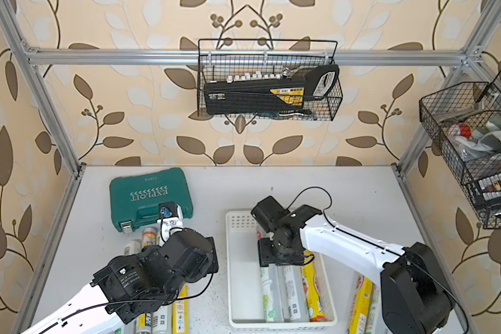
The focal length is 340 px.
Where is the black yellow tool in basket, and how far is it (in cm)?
(290, 92), 82.9 cm
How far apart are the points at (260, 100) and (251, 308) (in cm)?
53.1
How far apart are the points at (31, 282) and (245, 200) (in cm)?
69.1
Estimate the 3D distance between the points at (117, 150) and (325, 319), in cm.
85.5
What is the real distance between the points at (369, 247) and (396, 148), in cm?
80.3
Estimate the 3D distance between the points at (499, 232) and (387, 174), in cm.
41.9
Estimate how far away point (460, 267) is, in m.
0.990
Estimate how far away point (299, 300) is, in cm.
87.4
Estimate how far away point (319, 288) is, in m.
0.903
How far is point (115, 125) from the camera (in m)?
1.122
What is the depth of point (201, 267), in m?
0.538
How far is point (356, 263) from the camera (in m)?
0.564
